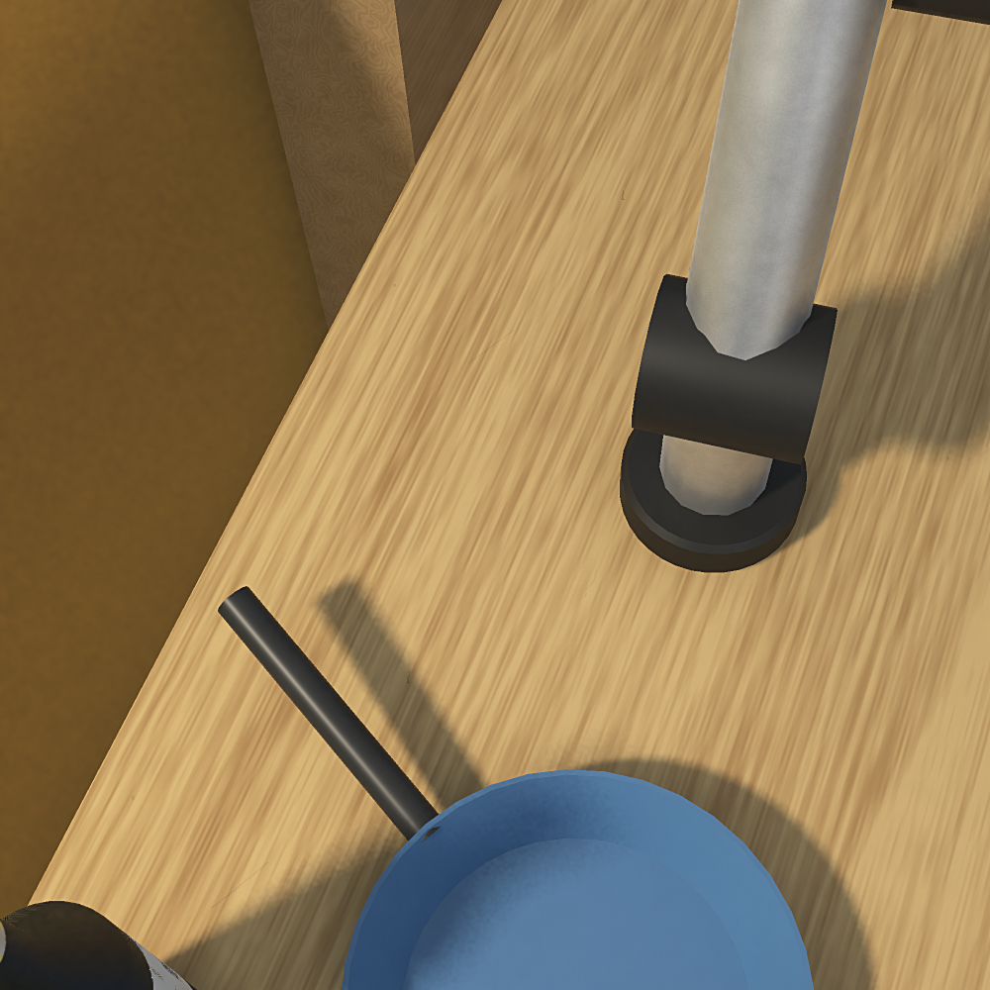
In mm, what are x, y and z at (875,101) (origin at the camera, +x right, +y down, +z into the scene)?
(271, -280, 1089)

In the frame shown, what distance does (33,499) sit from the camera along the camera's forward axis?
3.733 ft

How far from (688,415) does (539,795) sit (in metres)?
0.222

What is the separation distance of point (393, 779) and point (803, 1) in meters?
0.443

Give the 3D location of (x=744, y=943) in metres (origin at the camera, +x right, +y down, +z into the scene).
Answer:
(0.133, 0.240, 0.815)

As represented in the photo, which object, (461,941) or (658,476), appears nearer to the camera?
(461,941)

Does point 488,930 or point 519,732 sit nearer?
point 488,930

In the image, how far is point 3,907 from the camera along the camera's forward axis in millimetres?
1319

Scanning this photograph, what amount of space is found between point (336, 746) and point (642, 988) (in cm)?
20.8

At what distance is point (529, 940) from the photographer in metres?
0.827

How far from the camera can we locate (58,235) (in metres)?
1.053

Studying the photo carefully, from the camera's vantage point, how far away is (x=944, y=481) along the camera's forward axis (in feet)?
3.115

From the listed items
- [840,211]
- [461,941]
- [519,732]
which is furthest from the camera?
[840,211]

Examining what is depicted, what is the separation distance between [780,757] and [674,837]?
86 millimetres

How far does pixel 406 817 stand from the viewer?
2.684 ft

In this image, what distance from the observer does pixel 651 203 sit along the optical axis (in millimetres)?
1055

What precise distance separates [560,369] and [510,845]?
31.6 centimetres

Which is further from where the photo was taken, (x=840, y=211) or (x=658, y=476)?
(x=840, y=211)

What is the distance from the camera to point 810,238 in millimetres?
742

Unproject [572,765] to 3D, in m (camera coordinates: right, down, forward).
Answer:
(0.045, 0.155, 0.876)

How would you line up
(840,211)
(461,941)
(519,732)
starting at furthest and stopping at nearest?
(840,211) > (519,732) > (461,941)

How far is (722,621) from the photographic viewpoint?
2.994 feet

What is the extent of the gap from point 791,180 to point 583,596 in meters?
0.306
